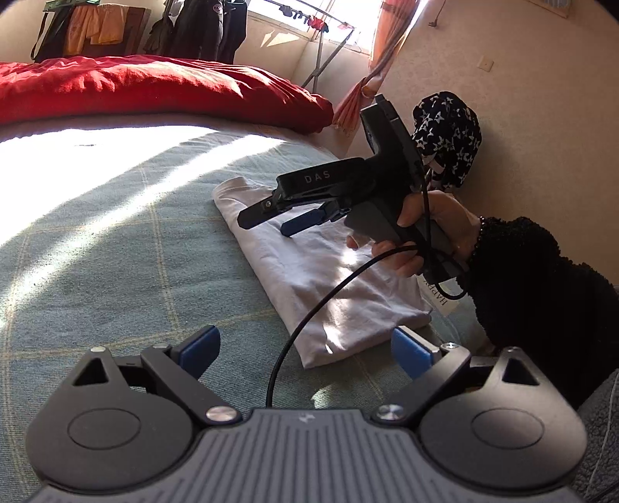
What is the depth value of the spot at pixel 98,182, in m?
The camera is 0.312 meters from the spot at pixel 98,182.
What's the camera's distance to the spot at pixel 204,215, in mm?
Roughly 341 millimeters from the viewpoint.
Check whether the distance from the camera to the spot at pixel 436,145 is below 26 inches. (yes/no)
no
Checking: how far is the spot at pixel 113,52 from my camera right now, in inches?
39.7 inches, roughly.
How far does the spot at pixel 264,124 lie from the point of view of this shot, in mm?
It's roughly 805 millimeters from the lens.
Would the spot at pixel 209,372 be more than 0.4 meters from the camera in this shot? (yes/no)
no
